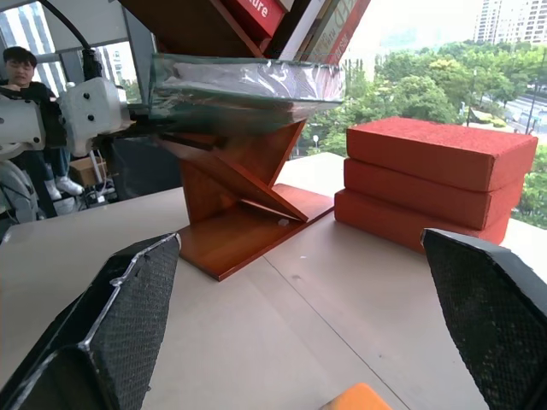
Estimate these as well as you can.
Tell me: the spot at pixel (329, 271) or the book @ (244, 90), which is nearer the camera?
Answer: The book @ (244, 90) is the nearer one.
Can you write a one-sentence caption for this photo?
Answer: A robot's gripper faces a pale table with a wooden shelf and a stack of red blocks by a window.
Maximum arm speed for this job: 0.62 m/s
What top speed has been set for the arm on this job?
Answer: The arm's top speed is set to 0.62 m/s.
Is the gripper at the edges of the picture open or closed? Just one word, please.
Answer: Open
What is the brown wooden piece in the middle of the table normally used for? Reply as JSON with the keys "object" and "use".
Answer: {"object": "wooden shelf", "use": "holding books"}
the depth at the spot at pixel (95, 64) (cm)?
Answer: Maybe 32.7 cm.
